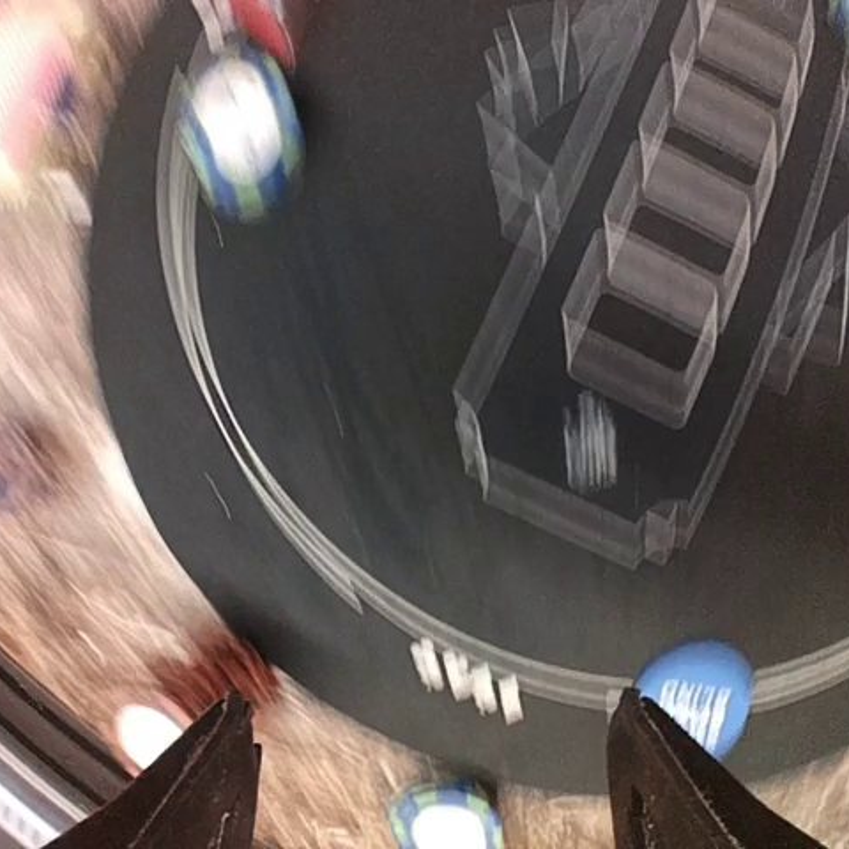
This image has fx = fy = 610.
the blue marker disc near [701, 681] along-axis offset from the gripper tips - 6.4 cm
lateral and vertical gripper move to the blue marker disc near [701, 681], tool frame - right: 9.2 cm / down: 7.0 cm
